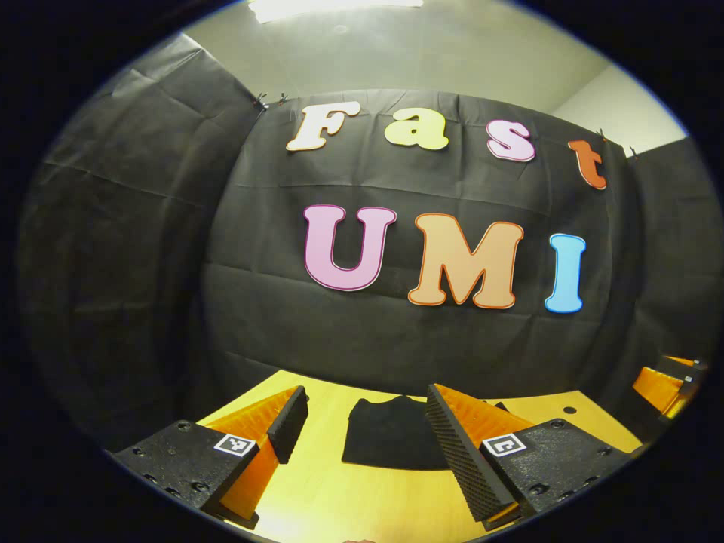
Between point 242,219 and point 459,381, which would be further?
point 242,219

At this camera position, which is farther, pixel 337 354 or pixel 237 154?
pixel 237 154

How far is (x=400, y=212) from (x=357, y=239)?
163 mm

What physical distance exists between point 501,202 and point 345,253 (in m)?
0.531

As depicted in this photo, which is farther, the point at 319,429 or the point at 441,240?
the point at 441,240

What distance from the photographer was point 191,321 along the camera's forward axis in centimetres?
74.0

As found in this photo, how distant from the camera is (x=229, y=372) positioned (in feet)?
2.482

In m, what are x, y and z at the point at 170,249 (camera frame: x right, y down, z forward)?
(-0.663, -0.089, 0.627)

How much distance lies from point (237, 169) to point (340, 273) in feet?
2.265

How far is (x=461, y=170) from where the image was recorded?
662 millimetres

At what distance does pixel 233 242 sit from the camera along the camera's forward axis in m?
0.797

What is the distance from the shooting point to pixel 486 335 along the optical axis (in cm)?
61.3

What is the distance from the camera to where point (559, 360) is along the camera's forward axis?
0.532m

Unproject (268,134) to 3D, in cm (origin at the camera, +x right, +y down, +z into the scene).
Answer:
(-42.3, -69.0, 83.8)

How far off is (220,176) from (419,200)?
2.672 ft

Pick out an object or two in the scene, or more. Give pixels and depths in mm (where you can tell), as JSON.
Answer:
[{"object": "black garment", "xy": [385, 443], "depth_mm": 367}, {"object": "yellow wooden table", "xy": [339, 498]}]

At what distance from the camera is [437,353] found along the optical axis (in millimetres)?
645

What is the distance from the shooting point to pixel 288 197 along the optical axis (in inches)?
31.56
